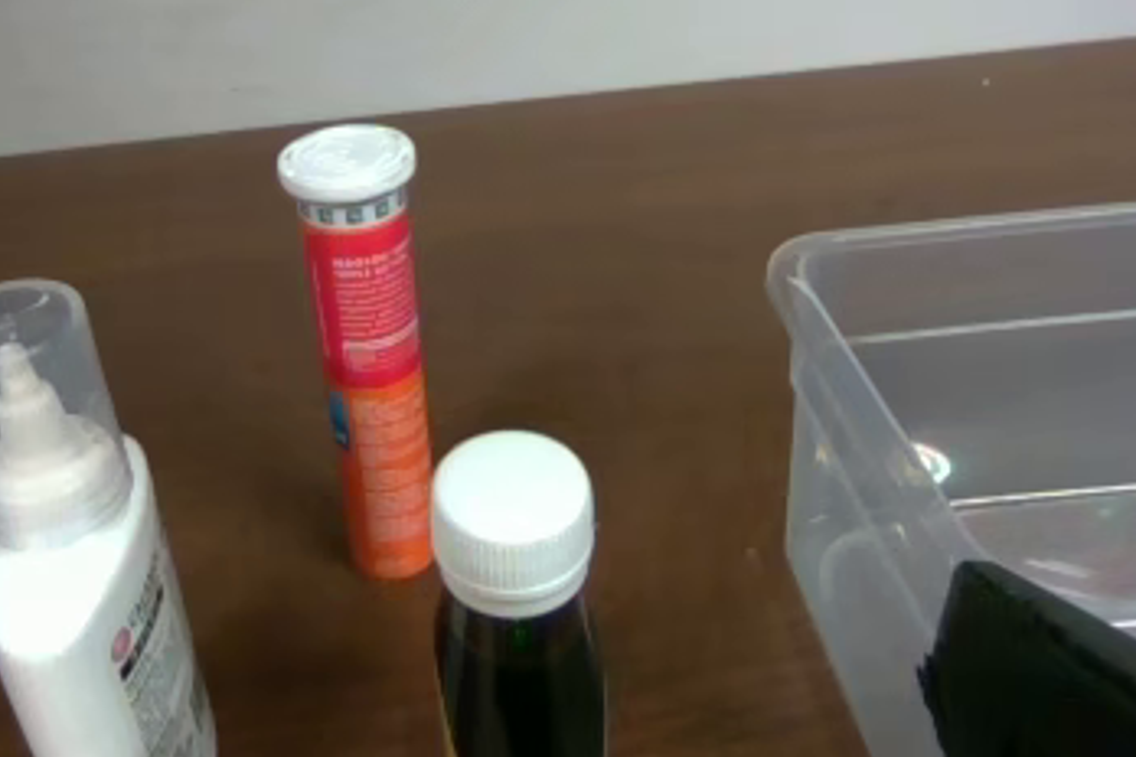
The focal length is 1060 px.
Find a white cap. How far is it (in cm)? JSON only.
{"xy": [510, 478], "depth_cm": 19.3}
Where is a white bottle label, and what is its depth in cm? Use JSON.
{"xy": [148, 650], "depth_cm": 21.6}
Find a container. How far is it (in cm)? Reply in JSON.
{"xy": [344, 168], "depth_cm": 26.0}
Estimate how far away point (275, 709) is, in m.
0.28
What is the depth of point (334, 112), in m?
0.63
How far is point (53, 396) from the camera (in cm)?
19.4
